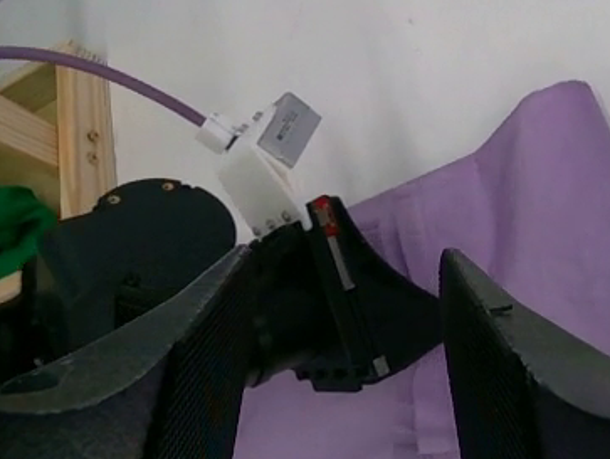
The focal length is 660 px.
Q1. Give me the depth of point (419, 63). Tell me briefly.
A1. The camera's distance to point (419, 63) comes out to 49.6 cm.

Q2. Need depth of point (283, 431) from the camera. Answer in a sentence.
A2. From the viewpoint of this photo, point (283, 431) is 46.2 cm away.

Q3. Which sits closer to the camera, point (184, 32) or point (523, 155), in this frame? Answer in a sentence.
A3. Of point (184, 32) and point (523, 155), the shallower in depth is point (523, 155).

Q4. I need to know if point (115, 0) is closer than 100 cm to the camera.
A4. Yes.

